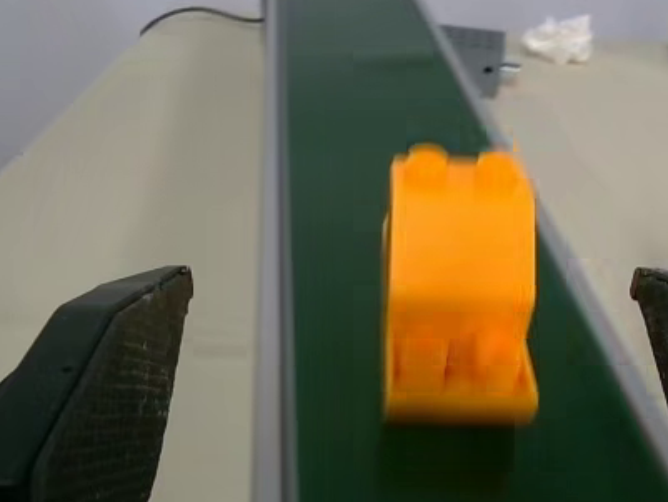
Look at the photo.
How long is the block in reality (cm)?
Approximately 5.2 centimeters.

Hey, how wide's the block (cm)?
Approximately 2.7 centimeters.

Tell me how far into the scene the block sits, measured from the camera. Report lengths in cm.
Approximately 11.7 centimeters.

